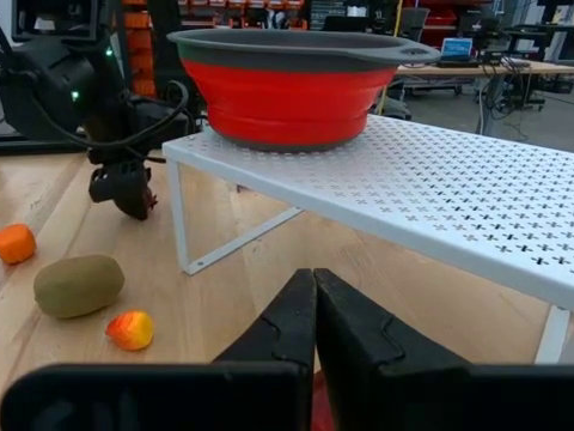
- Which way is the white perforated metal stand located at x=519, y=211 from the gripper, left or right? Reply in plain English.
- I'm going with right.
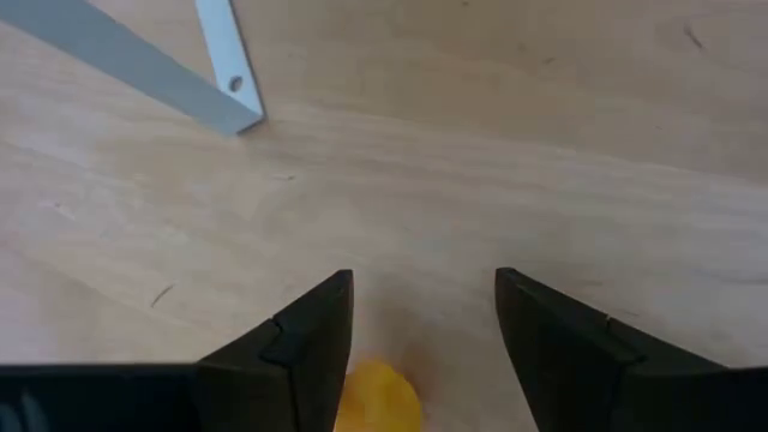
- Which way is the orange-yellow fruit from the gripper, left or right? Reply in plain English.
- I'm going with left.
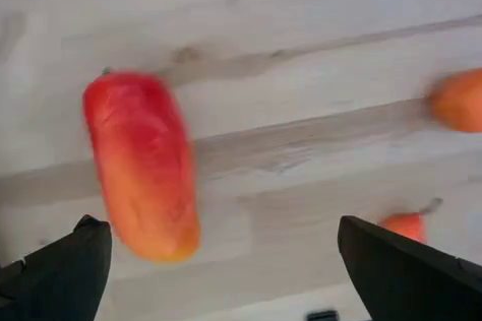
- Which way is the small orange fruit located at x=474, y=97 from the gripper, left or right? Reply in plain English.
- I'm going with right.
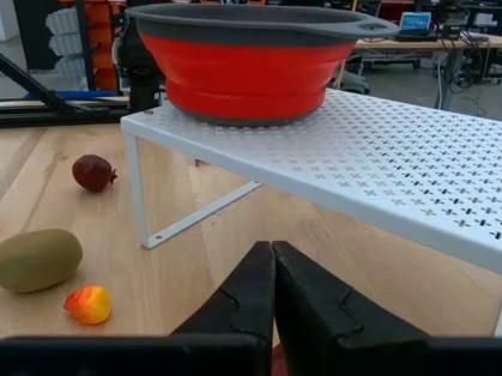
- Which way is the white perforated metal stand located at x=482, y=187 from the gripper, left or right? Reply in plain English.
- I'm going with right.
